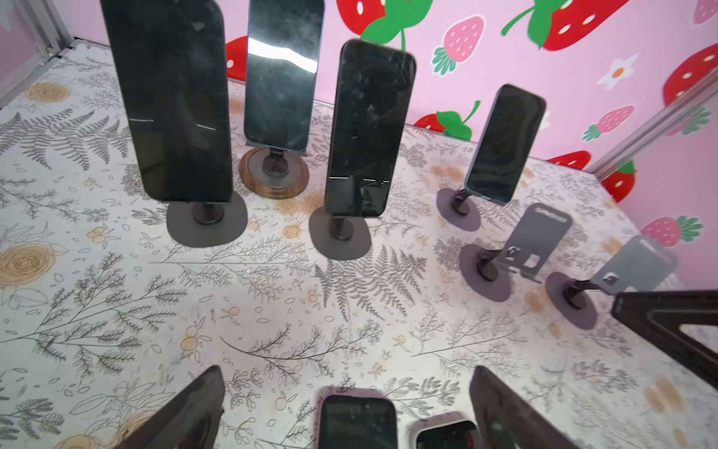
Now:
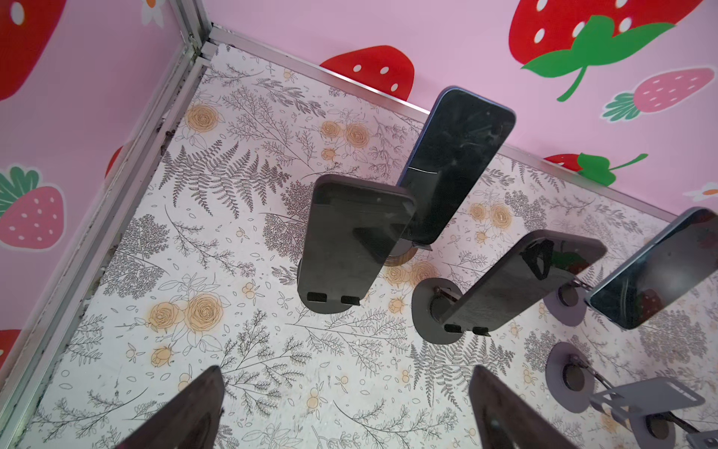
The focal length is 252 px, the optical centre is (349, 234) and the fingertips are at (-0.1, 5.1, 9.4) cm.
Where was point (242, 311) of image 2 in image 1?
[86, 257]
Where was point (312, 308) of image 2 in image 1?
[185, 242]
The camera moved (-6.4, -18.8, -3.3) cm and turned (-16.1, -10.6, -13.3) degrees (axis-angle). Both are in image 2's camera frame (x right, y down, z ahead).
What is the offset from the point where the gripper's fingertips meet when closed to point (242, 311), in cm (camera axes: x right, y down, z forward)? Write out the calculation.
Same point in image 1: (86, 257)
Lens distortion: small
Without the rotation = (86, 257) rotated by (16.1, 10.6, 13.3) degrees = (169, 138)
Parallax in y = 138 - 311 = -173 px
Pixels from centre = 138 - 234 = -96 px
Depth = (focal length * move down - pixels from centre * move ahead) / parallax = (252 * (-18.8) - (-96) * (-3.3)) / (-173) = (-4737.6 - 316.8) / (-173) = -5054.4 / (-173) = 29.2 cm
Right of the camera ≈ -12.3 cm
Down from the camera ≈ 8.3 cm
Offset = (right, down, depth) - fingertips = (-12.3, 8.3, 29.2) - (-0.1, 5.1, 9.4) = (-12.2, 3.2, 19.8) cm
Between the fingers? no
